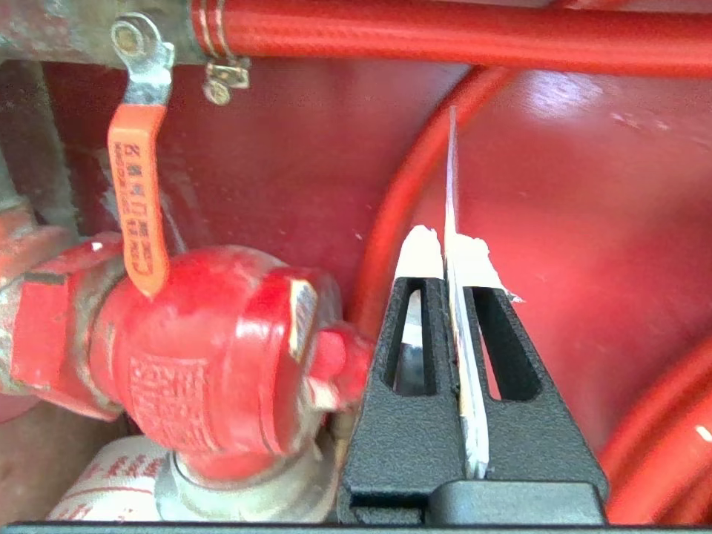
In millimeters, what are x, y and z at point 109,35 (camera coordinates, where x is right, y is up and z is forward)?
(-90, 85, 185)

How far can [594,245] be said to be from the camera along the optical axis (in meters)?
0.255

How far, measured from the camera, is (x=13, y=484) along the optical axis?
32.2cm

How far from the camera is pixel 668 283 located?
249 mm

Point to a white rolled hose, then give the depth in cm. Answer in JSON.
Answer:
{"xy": [110, 481], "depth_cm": 33.2}

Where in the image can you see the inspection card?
(450, 185)

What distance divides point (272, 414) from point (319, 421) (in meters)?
0.044

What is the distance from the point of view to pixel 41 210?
0.318 m

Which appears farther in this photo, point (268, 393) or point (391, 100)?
point (391, 100)

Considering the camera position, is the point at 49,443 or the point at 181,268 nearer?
the point at 181,268

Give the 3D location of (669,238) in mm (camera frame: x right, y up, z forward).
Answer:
(167, 15, 241)

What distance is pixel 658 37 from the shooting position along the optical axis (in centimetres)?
16.0

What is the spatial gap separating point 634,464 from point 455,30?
19.6 cm

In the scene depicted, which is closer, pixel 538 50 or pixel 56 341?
pixel 538 50

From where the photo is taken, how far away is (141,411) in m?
0.217

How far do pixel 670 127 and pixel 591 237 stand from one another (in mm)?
66

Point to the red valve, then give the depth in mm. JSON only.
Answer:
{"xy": [208, 355], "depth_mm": 206}

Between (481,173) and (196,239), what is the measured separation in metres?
0.185

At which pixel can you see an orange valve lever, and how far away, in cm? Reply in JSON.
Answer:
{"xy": [137, 208], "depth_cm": 18.1}

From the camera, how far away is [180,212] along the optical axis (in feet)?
1.037

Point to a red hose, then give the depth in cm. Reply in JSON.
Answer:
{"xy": [518, 33], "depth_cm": 16.8}

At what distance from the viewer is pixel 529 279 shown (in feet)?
0.894
